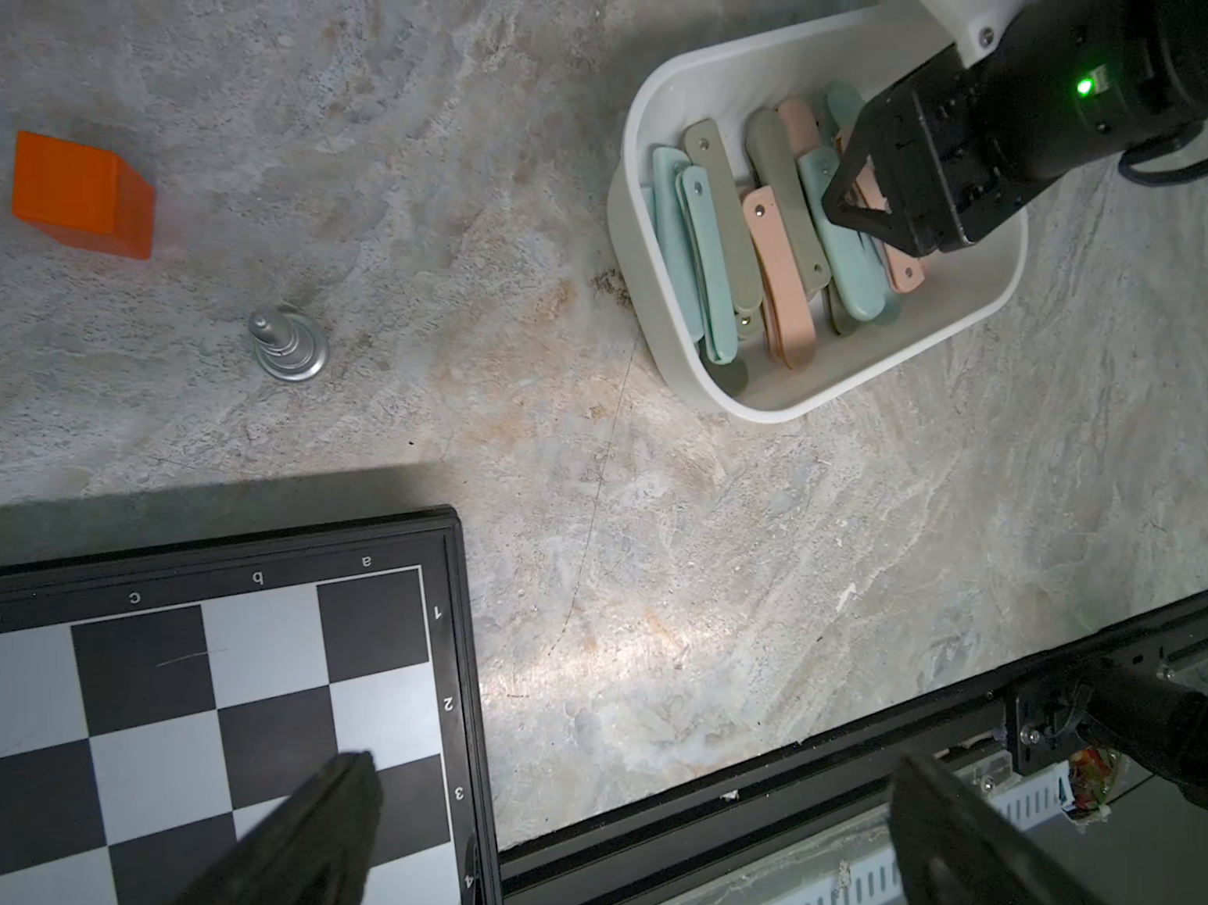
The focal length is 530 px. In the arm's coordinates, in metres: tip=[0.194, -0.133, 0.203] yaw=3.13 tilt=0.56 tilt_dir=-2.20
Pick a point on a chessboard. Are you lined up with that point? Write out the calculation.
Chessboard: at (130, 730)
Spot straight below the gripper: (502, 571)
Offset right in the picture ≈ -0.141 m
Offset up in the picture ≈ -0.039 m
Picture right, in the arm's axes = (cos(yaw), sin(yaw)) = (cos(3.13), sin(3.13)) = (-1.000, 0.012)
Picture up, in the arm's axes = (-sin(yaw), cos(yaw)) = (-0.012, -1.000)
Move = offset right × picture right + offset up × picture up = -0.141 × (-1.000, 0.012) + (-0.039) × (-0.012, -1.000) = (0.141, 0.037) m
Target = tip + move = (0.194, -0.133) + (0.141, 0.037) = (0.335, -0.096) m
Distance to move = √(0.141² + 0.037²) = 0.146 m
Lined up (within 0.02 m)? 0.146 ≥ 0.02, so no
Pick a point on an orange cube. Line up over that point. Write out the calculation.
Orange cube: at (82, 195)
Spot straight below the gripper: (502, 571)
Offset right in the picture ≈ -0.153 m
Offset up in the picture ≈ 0.146 m
Picture right, in the arm's axes = (cos(yaw), sin(yaw)) = (cos(3.13), sin(3.13)) = (-1.000, 0.012)
Picture up, in the arm's axes = (-sin(yaw), cos(yaw)) = (-0.012, -1.000)
Move = offset right × picture right + offset up × picture up = -0.153 × (-1.000, 0.012) + 0.146 × (-0.012, -1.000) = (0.151, -0.148) m
Target = tip + move = (0.194, -0.133) + (0.151, -0.148) = (0.345, -0.281) m
Distance to move = √(0.151² + (-0.148)²) = 0.211 m
Lined up to begin with (within 0.02 m)? 0.211 ≥ 0.02, so no
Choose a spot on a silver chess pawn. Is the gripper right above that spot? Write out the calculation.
Silver chess pawn: at (284, 348)
Spot straight below the gripper: (502, 571)
Offset right in the picture ≈ -0.089 m
Offset up in the picture ≈ 0.097 m
Picture right, in the arm's axes = (cos(yaw), sin(yaw)) = (cos(3.13), sin(3.13)) = (-1.000, 0.012)
Picture up, in the arm's axes = (-sin(yaw), cos(yaw)) = (-0.012, -1.000)
Move = offset right × picture right + offset up × picture up = -0.089 × (-1.000, 0.012) + 0.097 × (-0.012, -1.000) = (0.088, -0.098) m
Target = tip + move = (0.194, -0.133) + (0.088, -0.098) = (0.282, -0.231) m
Distance to move = √(0.088² + (-0.098)²) = 0.132 m
Lined up (within 0.02 m)? 0.132 ≥ 0.02, so no
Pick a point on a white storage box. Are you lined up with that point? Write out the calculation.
White storage box: at (822, 398)
Spot straight below the gripper: (502, 571)
Offset right in the picture ≈ 0.151 m
Offset up in the picture ≈ 0.083 m
Picture right, in the arm's axes = (cos(yaw), sin(yaw)) = (cos(3.13), sin(3.13)) = (-1.000, 0.012)
Picture up, in the arm's axes = (-sin(yaw), cos(yaw)) = (-0.012, -1.000)
Move = offset right × picture right + offset up × picture up = 0.151 × (-1.000, 0.012) + 0.083 × (-0.012, -1.000) = (-0.152, -0.081) m
Target = tip + move = (0.194, -0.133) + (-0.152, -0.081) = (0.042, -0.214) m
Distance to move = √((-0.152)² + (-0.081)²) = 0.172 m
Lined up (within 0.02 m)? 0.172 ≥ 0.02, so no
